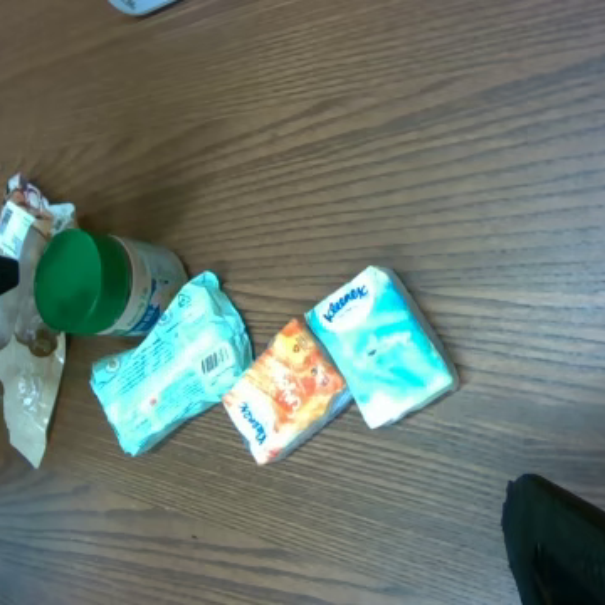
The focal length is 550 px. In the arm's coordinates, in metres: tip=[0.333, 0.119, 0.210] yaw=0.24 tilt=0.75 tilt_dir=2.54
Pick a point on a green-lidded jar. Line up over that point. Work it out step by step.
Green-lidded jar: pixel (111, 278)
Going straight down, the gripper lands at: (481, 407)
Offset right in the picture ≈ -0.193 m
Offset up in the picture ≈ 0.072 m
Picture right, in the arm's axes = (cos(yaw), sin(yaw)) = (cos(0.24), sin(0.24)) = (0.971, 0.238)
Picture up, in the arm's axes = (-sin(yaw), cos(yaw)) = (-0.238, 0.971)
Move = offset right × picture right + offset up × picture up = -0.193 × (0.971, 0.238) + 0.072 × (-0.238, 0.971) = (-0.205, 0.024) m
Target = tip + move = (0.333, 0.119) + (-0.205, 0.024) = (0.128, 0.143) m
Length of the move = √((-0.205)² + 0.024²) = 0.206 m
Lined up to begin with (within 0.02 m)? 0.206 ≥ 0.02, so no
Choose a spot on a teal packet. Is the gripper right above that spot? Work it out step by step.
Teal packet: pixel (160, 384)
Going straight down, the gripper lands at: (481, 407)
Offset right in the picture ≈ -0.198 m
Offset up in the picture ≈ 0.006 m
Picture right, in the arm's axes = (cos(yaw), sin(yaw)) = (cos(0.24), sin(0.24)) = (0.971, 0.238)
Picture up, in the arm's axes = (-sin(yaw), cos(yaw)) = (-0.238, 0.971)
Move = offset right × picture right + offset up × picture up = -0.198 × (0.971, 0.238) + 0.006 × (-0.238, 0.971) = (-0.194, -0.041) m
Target = tip + move = (0.333, 0.119) + (-0.194, -0.041) = (0.139, 0.078) m
Length of the move = √((-0.194)² + (-0.041)²) = 0.198 m
Lined up (within 0.02 m)? 0.198 ≥ 0.02, so no
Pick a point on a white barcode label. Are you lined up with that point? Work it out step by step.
White barcode label: pixel (17, 219)
Going straight down, the gripper lands at: (481, 407)
Offset right in the picture ≈ -0.361 m
Offset up in the picture ≈ 0.141 m
Picture right, in the arm's axes = (cos(yaw), sin(yaw)) = (cos(0.24), sin(0.24)) = (0.971, 0.238)
Picture up, in the arm's axes = (-sin(yaw), cos(yaw)) = (-0.238, 0.971)
Move = offset right × picture right + offset up × picture up = -0.361 × (0.971, 0.238) + 0.141 × (-0.238, 0.971) = (-0.384, 0.051) m
Target = tip + move = (0.333, 0.119) + (-0.384, 0.051) = (-0.051, 0.170) m
Length of the move = √((-0.384)² + 0.051²) = 0.387 m
Lined up (within 0.02 m)? 0.387 ≥ 0.02, so no
